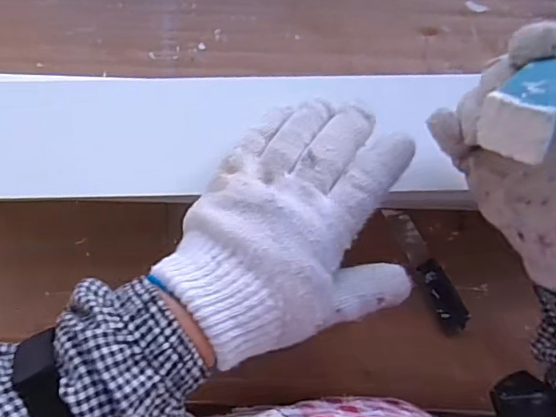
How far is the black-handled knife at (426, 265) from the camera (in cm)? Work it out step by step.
Edge pixels: (395, 210), (460, 333)
Physical span parallel to the image plane ≈ 10.9 cm
Span in pixels = √((460 - 395)² + (333 - 210)²) = 139 px
Focal length ≈ 530 px
Distance = focal length · physical span / span in pixels = 530 · 10.9 / 139 = 41.6 cm
